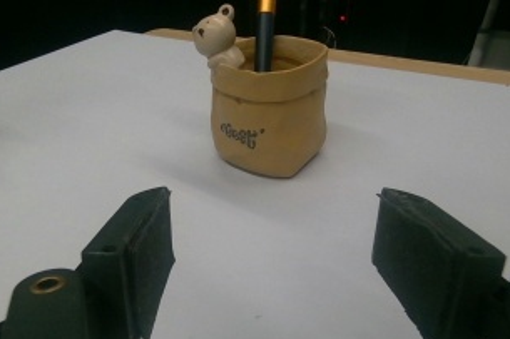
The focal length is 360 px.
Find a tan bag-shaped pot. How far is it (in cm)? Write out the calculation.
Location: (268, 117)
Endpoints: (213, 104), (323, 107)
Apparent span = √((323 - 213)² + (107 - 104)²) = 110 px
True span ≈ 7.4 cm
Depth = focal length · true span / apparent span = 360 · 7.4 / 110 = 24.2 cm
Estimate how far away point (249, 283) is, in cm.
18.9
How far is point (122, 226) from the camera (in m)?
0.080
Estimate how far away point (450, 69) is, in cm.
42.8
